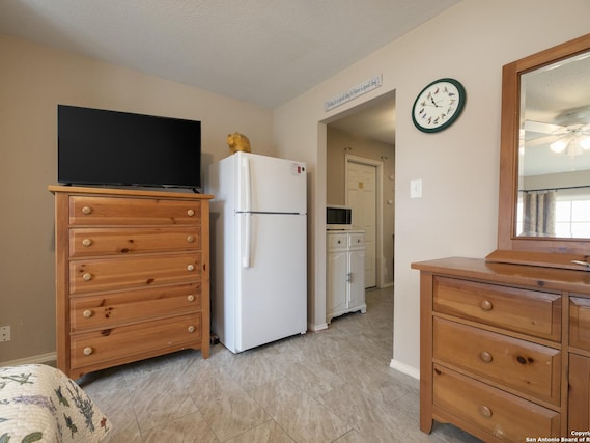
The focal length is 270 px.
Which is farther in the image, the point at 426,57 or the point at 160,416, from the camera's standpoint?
the point at 426,57

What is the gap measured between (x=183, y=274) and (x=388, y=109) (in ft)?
9.52

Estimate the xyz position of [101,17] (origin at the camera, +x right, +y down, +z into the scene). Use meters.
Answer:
(-1.28, -1.35, 1.69)

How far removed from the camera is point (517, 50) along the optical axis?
1459mm

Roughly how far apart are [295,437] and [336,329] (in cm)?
146

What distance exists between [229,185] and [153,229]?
68cm

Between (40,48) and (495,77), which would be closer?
(495,77)

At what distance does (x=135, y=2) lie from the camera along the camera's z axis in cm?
159

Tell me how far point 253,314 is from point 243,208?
2.89 ft

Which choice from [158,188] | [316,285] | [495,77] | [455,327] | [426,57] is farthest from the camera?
[316,285]

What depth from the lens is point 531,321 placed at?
1.04 meters

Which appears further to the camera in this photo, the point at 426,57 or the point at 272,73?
the point at 272,73

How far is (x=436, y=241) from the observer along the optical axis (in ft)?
5.82

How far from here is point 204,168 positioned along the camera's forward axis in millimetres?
2611

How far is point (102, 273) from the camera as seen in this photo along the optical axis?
1684mm

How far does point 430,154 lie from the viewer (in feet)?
5.89

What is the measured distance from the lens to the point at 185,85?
2.58 m

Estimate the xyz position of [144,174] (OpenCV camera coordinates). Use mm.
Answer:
(-1167, -361, 2000)

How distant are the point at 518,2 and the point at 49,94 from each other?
3.13m

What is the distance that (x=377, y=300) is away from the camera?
3.75 m

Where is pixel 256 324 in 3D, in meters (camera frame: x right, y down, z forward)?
(-0.32, 0.85, 2.19)

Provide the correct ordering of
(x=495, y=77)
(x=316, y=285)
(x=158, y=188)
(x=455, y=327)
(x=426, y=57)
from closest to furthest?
(x=455, y=327) → (x=495, y=77) → (x=426, y=57) → (x=158, y=188) → (x=316, y=285)

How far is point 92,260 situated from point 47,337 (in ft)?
3.04
